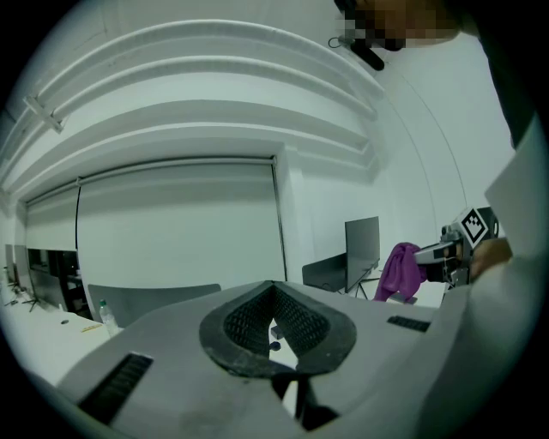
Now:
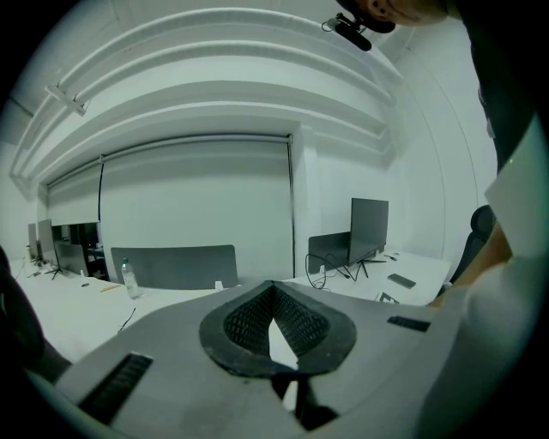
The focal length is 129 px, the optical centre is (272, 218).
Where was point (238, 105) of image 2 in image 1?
[218, 127]
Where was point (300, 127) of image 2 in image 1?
[284, 148]
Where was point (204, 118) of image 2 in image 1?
[183, 141]
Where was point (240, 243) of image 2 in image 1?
[227, 275]
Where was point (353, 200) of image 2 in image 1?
[347, 223]
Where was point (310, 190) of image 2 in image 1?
[299, 214]
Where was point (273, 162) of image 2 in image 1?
[258, 186]
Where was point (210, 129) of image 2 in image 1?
[190, 153]
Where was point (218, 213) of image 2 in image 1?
[201, 244]
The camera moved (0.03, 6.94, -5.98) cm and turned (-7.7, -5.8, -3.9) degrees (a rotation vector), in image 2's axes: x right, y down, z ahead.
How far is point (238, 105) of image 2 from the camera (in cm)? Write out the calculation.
Match in image 1: (218, 127)
Lens distortion: too large to triangulate
Estimated depth: about 66.9 cm
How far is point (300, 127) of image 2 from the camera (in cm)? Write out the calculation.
Match in image 1: (284, 148)
Lens distortion: too large to triangulate
Estimated depth: about 79.7 cm
